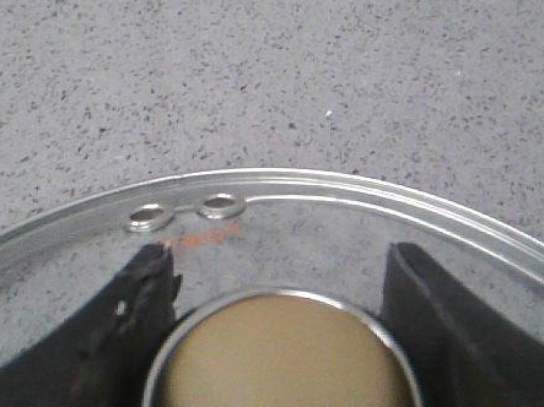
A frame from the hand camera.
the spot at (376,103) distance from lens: 247 mm
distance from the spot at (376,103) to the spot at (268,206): 70 mm
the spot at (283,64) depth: 257 mm
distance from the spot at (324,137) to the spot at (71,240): 100 mm
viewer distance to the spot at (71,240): 203 mm
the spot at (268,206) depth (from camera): 213 mm
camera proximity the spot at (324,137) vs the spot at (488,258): the spot at (488,258)
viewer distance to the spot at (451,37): 270 mm
